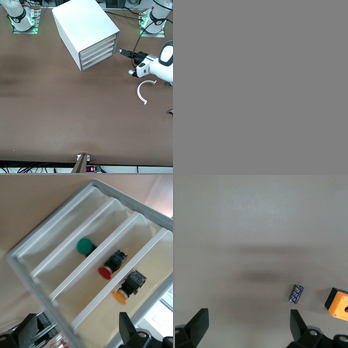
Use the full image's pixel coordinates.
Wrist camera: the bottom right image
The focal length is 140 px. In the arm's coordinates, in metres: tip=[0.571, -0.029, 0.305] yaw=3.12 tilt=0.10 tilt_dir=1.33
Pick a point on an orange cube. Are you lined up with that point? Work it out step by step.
Orange cube: pixel (344, 304)
Spot straight below the gripper: (257, 260)
Offset right in the picture ≈ 0.268 m
Offset up in the picture ≈ -0.129 m
Picture right, in the arm's axes = (cos(yaw), sin(yaw)) = (cos(3.12), sin(3.12)) = (-1.000, 0.022)
Picture up, in the arm's axes = (-sin(yaw), cos(yaw)) = (-0.022, -1.000)
Move = offset right × picture right + offset up × picture up = 0.268 × (-1.000, 0.022) + (-0.129) × (-0.022, -1.000) = (-0.265, 0.135) m
Goal = tip + move = (0.571, -0.029) + (-0.265, 0.135) = (0.306, 0.106) m
Length of the move = √((-0.265)² + 0.135²) = 0.297 m
Lined up (within 0.02 m)? 0.297 ≥ 0.02, so no
